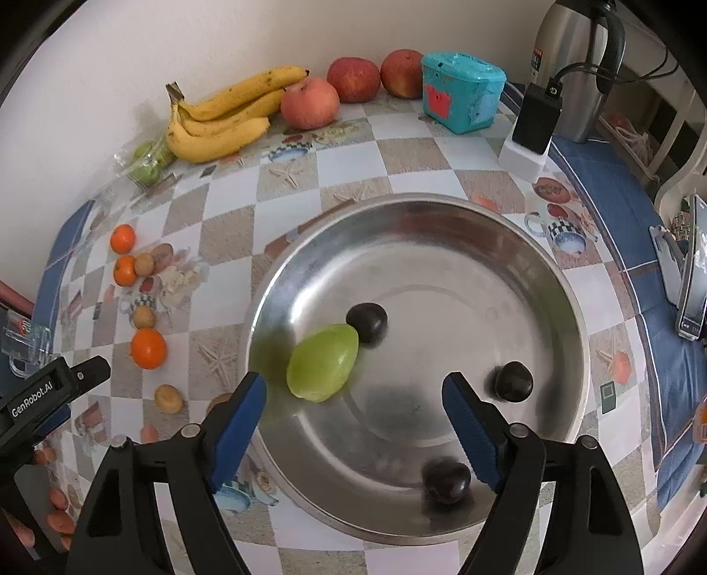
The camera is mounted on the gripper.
Q1. The green fruit at <322, 360> width? Tell me briefly.
A1. Around 38mm across.

